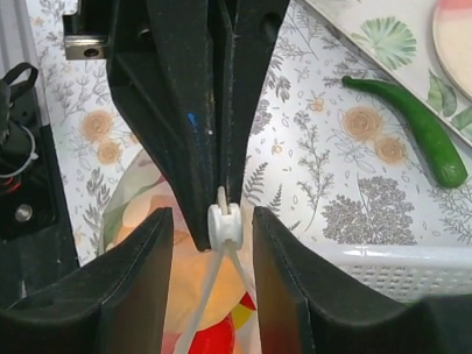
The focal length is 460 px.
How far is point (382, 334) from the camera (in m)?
0.04
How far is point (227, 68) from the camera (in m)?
0.15
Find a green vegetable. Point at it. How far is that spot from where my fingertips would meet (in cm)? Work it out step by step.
Where the fingertips would meet: at (211, 217), depth ~ 14.9 cm
Green vegetable: at (437, 147), depth ~ 43.6 cm
Ahead = object depth - fingertip depth = 43.6 - 14.9 = 28.7 cm
Right of the fingertips ~ 21.4 cm
Down from the fingertips ~ -3.0 cm
Distance = sqrt(ahead**2 + right**2 + down**2) = sqrt(28.7**2 + 21.4**2 + (-3.0)**2) = 35.9 cm
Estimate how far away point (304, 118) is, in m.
0.50
